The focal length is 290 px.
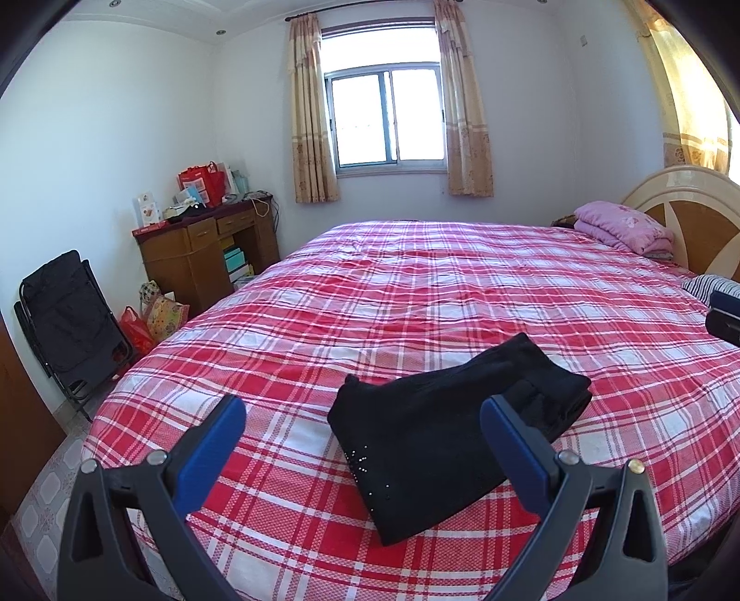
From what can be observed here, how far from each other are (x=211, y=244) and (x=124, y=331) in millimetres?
825

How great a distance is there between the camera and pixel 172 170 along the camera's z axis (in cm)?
173.6

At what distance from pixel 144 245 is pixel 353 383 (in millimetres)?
2071

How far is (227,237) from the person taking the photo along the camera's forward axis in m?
2.00

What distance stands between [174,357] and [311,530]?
0.37 m

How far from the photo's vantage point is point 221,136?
2.19 metres

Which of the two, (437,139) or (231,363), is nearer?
(231,363)

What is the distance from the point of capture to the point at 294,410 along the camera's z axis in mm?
309

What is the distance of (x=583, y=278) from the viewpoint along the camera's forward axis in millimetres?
628

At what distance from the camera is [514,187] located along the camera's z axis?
1910 millimetres

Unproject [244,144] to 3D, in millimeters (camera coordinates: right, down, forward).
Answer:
(-1125, -1649, 2201)

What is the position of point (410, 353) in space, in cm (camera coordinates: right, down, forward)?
(7.3, 5.7, 41.3)

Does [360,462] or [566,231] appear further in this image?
[566,231]

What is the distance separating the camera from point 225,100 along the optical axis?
2001 millimetres

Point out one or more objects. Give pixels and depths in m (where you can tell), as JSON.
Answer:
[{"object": "black pants", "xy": [440, 429], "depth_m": 0.256}, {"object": "pink folded blanket", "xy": [625, 227]}, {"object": "red plaid bed", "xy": [415, 295], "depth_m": 0.600}, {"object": "wooden desk", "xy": [202, 249], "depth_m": 1.604}, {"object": "black folding chair", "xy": [69, 323]}, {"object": "headboard", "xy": [693, 222]}]

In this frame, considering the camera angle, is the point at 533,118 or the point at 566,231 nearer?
the point at 566,231

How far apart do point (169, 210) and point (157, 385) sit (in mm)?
1810

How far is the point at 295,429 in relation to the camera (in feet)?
0.94
